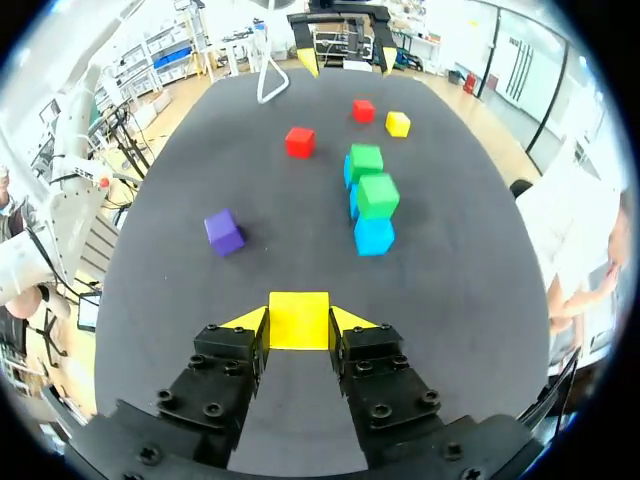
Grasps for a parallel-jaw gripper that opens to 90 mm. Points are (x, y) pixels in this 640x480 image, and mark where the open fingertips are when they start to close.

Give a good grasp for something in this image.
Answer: [[348, 114], [375, 115]]

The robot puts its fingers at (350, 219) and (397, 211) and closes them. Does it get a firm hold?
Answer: Yes

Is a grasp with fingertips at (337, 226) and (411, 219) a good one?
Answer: Yes

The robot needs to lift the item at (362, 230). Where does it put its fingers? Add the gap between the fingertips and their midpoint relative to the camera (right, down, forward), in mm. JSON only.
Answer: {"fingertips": [[348, 219], [399, 216]], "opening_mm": 53, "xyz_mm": [66, -14, 195]}

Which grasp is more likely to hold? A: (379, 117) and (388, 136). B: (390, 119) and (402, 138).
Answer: B

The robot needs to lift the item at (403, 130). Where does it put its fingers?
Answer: [[382, 126], [410, 129]]

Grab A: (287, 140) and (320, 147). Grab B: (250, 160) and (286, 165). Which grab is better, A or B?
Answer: A

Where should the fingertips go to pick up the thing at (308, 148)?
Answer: [[283, 143], [319, 151]]

